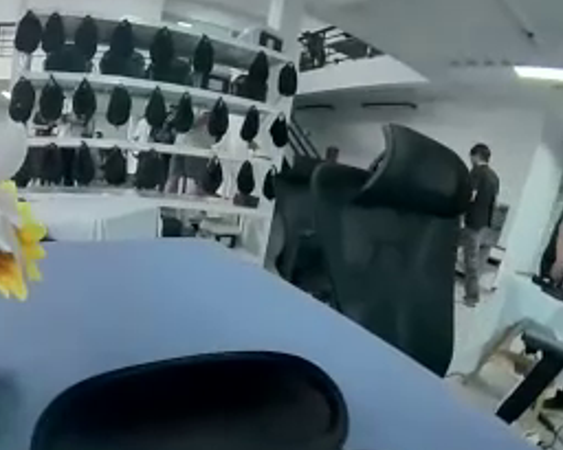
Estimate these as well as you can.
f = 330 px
- the spot at (243, 106) z distance from camera: 266 centimetres
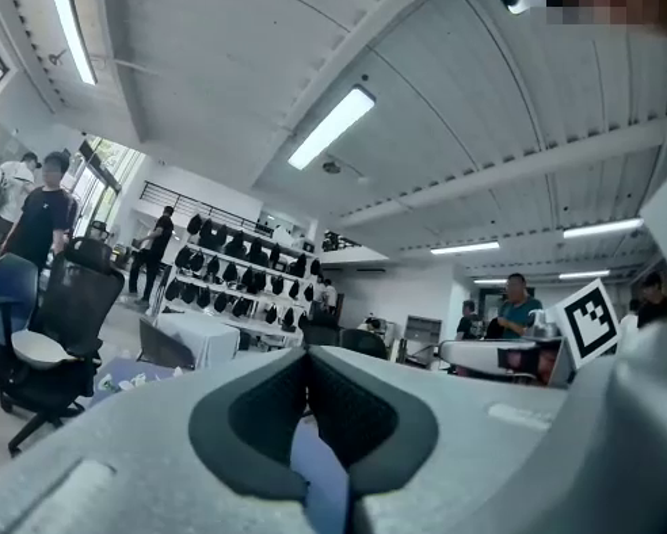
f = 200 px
- the spot at (143, 336) z distance from camera: 119 centimetres
